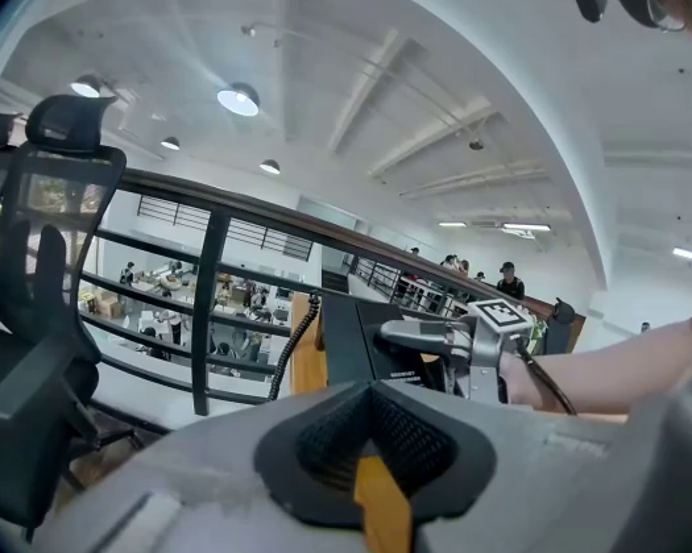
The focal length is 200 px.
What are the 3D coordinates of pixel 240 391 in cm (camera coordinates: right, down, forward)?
(-58.7, 62.9, 94.6)

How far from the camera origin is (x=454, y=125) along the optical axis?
7.556 feet

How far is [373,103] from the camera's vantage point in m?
2.855

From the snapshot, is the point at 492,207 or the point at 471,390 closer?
the point at 471,390

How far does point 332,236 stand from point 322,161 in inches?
205.07

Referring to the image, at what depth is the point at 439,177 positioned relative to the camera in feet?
13.543

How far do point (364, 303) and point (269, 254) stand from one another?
5.317m

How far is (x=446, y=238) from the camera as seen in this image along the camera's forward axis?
555.7 cm

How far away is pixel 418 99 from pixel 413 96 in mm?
88

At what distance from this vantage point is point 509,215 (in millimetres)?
3869

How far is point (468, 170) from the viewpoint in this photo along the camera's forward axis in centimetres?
339.8

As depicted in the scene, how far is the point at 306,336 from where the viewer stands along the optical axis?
35.5 centimetres

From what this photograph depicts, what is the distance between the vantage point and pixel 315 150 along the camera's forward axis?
15.626ft

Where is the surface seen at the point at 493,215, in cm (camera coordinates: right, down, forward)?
(375.3, -160.0, 423.3)

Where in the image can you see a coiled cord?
[288, 350]

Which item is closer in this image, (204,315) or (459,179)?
(204,315)

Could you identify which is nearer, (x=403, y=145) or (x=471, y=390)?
(x=471, y=390)

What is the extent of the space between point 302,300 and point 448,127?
3416mm
